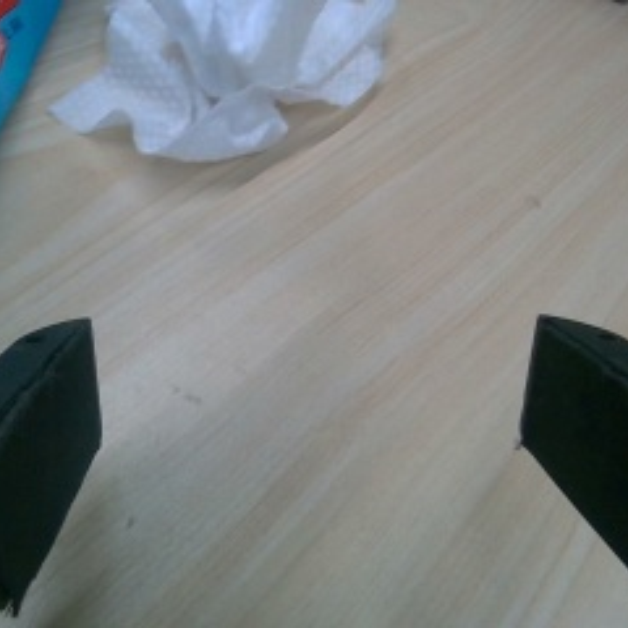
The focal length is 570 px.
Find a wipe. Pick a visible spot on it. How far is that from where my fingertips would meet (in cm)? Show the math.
Where the fingertips would meet: pixel (305, 351), depth ≈ 11.4 cm
Wipe: pixel (215, 58), depth ≈ 16.7 cm
Ahead = object depth − fingertip depth = 16.7 − 11.4 = 5.3 cm
Right of the fingertips ≈ -2.2 cm
Down from the fingertips ≈ -8.3 cm
Distance = √(ahead² + right² + down²) = √(5.3² + (-2.2)² + (-8.3)²) = 10.1 cm
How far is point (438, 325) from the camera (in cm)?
16.8
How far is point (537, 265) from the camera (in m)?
0.190
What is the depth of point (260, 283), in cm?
16.0
